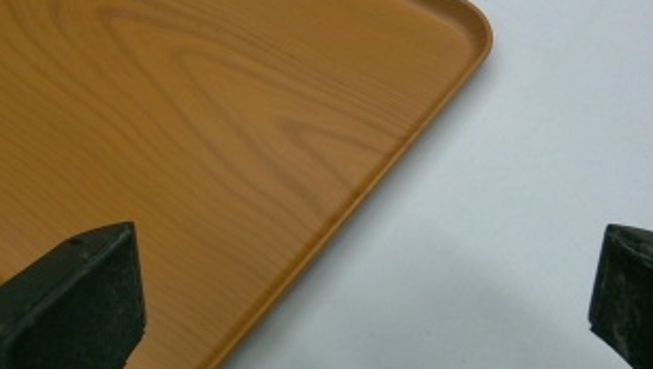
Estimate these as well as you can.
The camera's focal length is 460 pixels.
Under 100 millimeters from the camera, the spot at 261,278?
no
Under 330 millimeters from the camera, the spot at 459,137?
yes
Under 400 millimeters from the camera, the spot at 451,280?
yes
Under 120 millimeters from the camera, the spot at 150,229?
no
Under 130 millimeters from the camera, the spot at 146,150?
no
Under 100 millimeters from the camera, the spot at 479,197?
no
